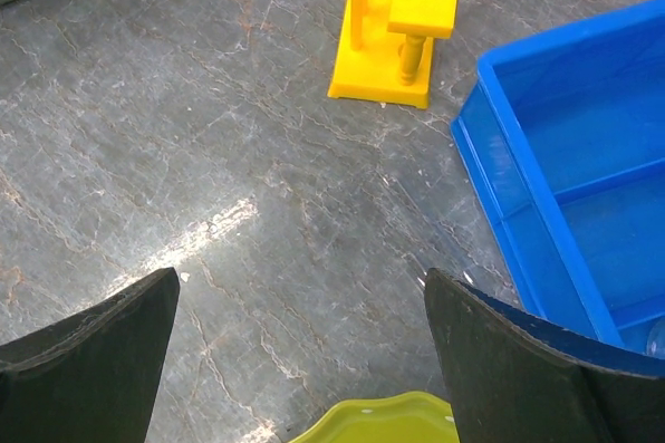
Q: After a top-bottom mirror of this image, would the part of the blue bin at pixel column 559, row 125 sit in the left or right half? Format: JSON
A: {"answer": "right"}
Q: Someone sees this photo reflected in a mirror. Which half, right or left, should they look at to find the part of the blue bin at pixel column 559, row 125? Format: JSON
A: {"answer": "left"}
